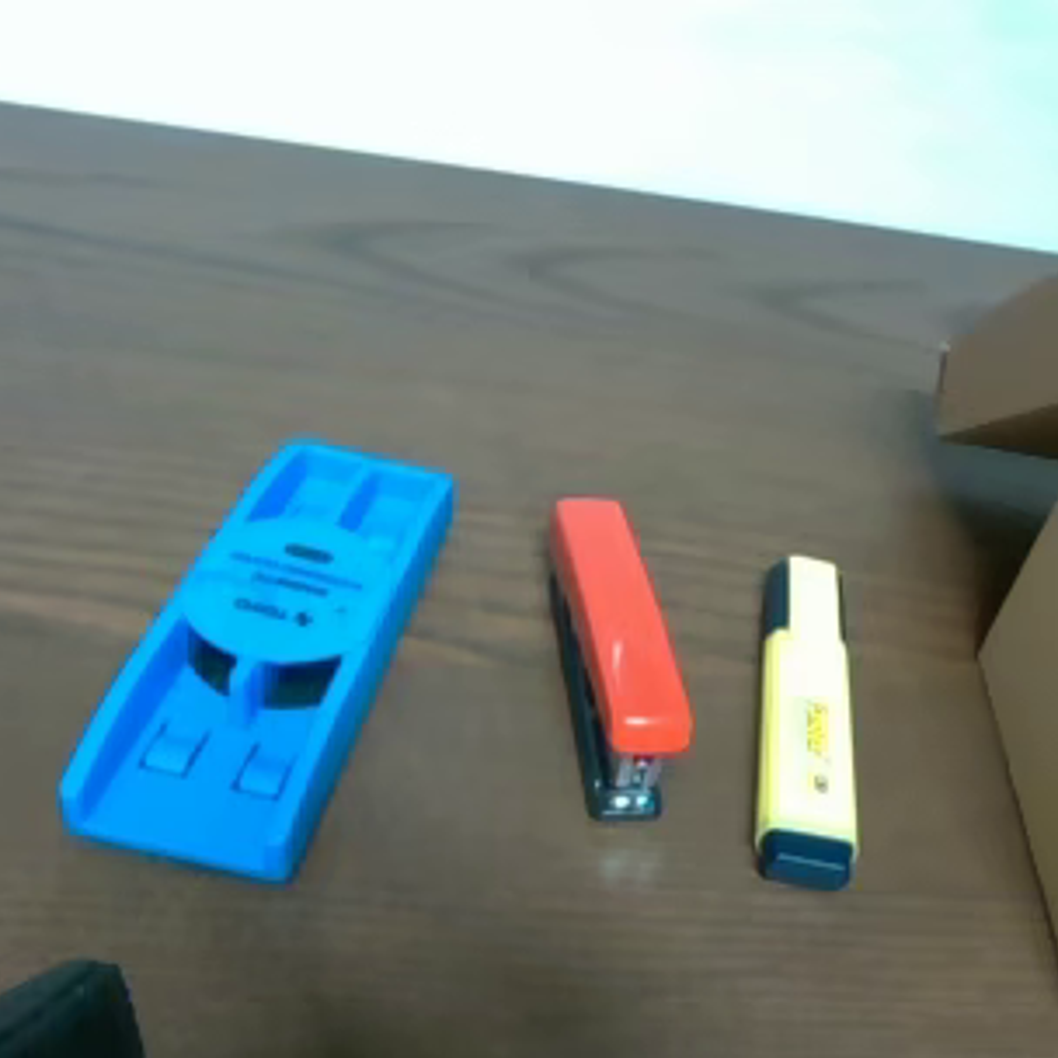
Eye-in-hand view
Would cropping away the left half of this picture keep the blue magnetic whiteboard duster in view? Answer: no
In a horizontally flipped print of this photo, which half, left or right, should you tell a friend to check for the blue magnetic whiteboard duster? Answer: right
